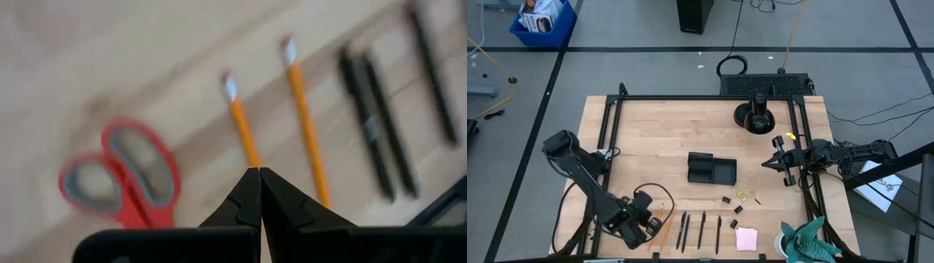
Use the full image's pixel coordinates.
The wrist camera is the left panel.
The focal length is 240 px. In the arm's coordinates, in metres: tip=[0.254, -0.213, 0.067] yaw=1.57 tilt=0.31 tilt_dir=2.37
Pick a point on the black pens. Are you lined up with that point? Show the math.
Black pens: pixel (372, 125)
Where the gripper would land: (226, 145)
Gap right in the image ≈ 0.137 m
Gap up in the image ≈ 0.013 m
Image right, in the arm's axes = (cos(yaw), sin(yaw)) = (cos(1.57), sin(1.57)) = (0.001, 1.000)
Image up, in the arm's axes = (-sin(yaw), cos(yaw)) = (-1.000, 0.001)
Move = gap right × image right + gap up × image up = 0.137 × (0.001, 1.000) + 0.013 × (-1.000, 0.001) = (-0.013, 0.137) m
New position = tip + move = (0.254, -0.213) + (-0.013, 0.137) = (0.241, -0.076) m
Length of the move = √((-0.013)² + 0.137²) = 0.138 m
Lined up (within 0.02 m)? 0.138 ≥ 0.02, so no
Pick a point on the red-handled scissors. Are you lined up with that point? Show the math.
Red-handled scissors: pixel (125, 175)
Where the gripper would land: (226, 145)
Gap right in the image ≈ -0.075 m
Gap up in the image ≈ -0.018 m
Image right, in the arm's axes = (cos(yaw), sin(yaw)) = (cos(1.57), sin(1.57)) = (0.001, 1.000)
Image up, in the arm's axes = (-sin(yaw), cos(yaw)) = (-1.000, 0.001)
Move = gap right × image right + gap up × image up = -0.075 × (0.001, 1.000) + (-0.018) × (-1.000, 0.001) = (0.018, -0.075) m
New position = tip + move = (0.254, -0.213) + (0.018, -0.075) = (0.272, -0.288) m
Length of the move = √(0.018² + (-0.075)²) = 0.077 m
Lined up (within 0.02 m)? 0.077 ≥ 0.02, so no
